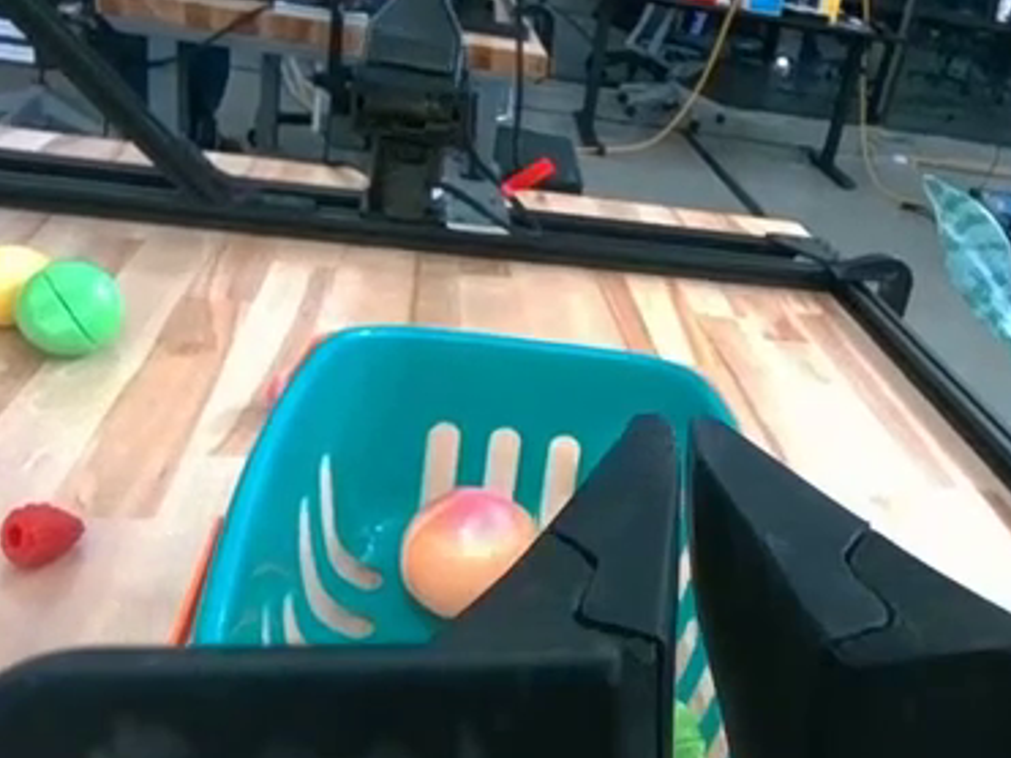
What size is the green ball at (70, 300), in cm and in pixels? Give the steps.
Real span ≈ 5.9 cm
Edge pixels: (70, 263), (70, 355)
Apparent span = 355 − 263 = 92 px
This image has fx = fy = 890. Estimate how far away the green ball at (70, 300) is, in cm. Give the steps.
Depth = focal length × real span / apparent span = 890 × 5.9 / 92 = 57.1 cm
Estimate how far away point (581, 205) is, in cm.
95.6
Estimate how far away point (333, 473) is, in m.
0.424
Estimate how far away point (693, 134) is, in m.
3.807
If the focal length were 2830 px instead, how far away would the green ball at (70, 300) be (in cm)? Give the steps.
Depth = focal length × real span / apparent span = 2830 × 5.9 / 92 = 181.5 cm
